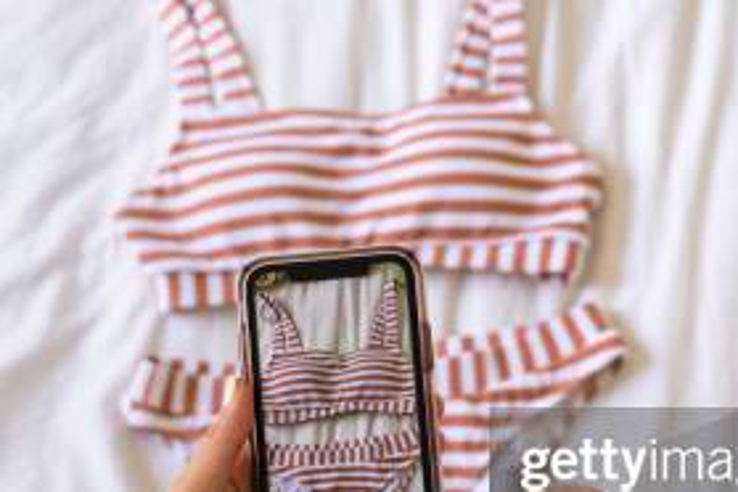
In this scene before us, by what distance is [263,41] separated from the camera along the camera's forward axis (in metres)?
0.98

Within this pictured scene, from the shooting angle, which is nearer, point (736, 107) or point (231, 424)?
point (231, 424)

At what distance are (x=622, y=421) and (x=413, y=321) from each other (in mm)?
259

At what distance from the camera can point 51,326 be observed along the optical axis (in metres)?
0.89

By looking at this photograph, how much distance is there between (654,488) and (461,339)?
0.14 metres

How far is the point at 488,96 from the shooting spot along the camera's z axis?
94 cm

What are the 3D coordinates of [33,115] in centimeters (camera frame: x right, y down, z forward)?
(-22, -9, 95)

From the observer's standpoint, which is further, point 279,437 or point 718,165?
point 718,165

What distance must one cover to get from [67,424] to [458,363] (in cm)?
24

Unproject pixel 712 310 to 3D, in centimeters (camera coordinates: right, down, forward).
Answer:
(21, 4, 87)

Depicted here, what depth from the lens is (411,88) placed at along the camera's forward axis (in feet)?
3.14

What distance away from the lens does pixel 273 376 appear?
64 cm

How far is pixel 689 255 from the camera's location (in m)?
0.89

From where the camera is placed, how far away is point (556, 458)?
85cm

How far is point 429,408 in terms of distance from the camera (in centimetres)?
64

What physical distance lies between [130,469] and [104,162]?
213mm

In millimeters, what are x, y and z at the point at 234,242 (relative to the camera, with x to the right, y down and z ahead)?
(-83, -2, 894)

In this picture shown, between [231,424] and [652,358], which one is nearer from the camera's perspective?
[231,424]

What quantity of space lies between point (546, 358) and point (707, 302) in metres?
0.10

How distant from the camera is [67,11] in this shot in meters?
0.99

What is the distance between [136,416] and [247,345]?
23cm
